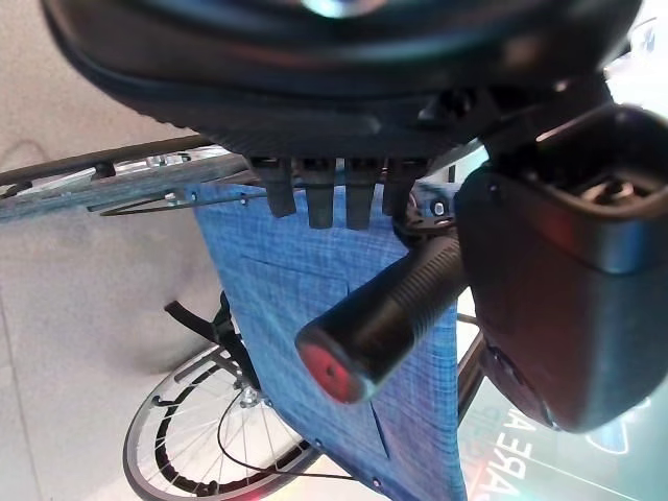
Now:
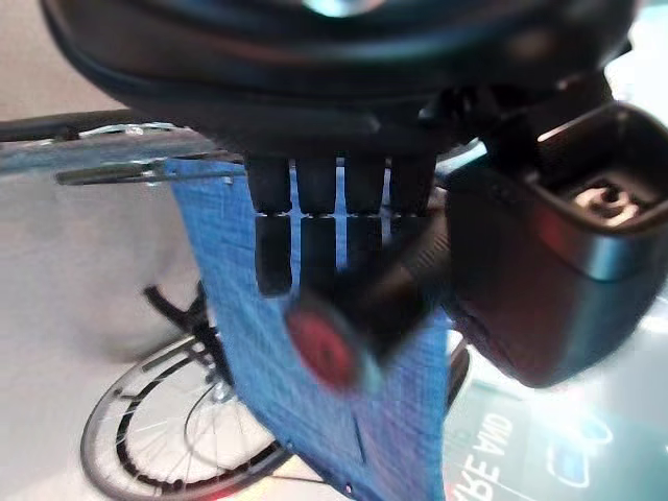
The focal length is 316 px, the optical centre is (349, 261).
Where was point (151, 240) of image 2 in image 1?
[173, 256]
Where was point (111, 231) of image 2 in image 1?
[135, 251]
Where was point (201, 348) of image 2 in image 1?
[229, 355]
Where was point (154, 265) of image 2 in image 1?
[180, 281]
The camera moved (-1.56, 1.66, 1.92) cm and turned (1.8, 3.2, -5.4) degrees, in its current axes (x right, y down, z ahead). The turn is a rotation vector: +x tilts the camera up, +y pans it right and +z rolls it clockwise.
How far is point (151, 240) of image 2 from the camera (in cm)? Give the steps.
Match in image 1: (173, 256)
Lens distortion: small
Without the rotation = (173, 256) rotated by (-1.8, -3.2, 5.4) degrees = (150, 248)
Shift in y = 248 - 240 = 8 px, too small to triangulate
Depth ~ 71.9 cm
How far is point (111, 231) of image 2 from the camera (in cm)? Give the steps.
Match in image 1: (135, 251)
Lens distortion: small
Without the rotation = (135, 251) rotated by (-1.8, -3.2, 5.4) degrees = (110, 239)
Shift in y = 239 - 231 = 8 px, too small to triangulate
Depth ~ 66.3 cm
